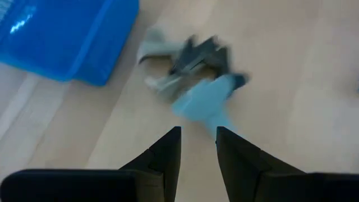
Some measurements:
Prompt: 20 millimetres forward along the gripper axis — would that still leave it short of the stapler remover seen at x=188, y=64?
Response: Yes

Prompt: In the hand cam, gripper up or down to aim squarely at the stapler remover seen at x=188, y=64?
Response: Up, in the image.

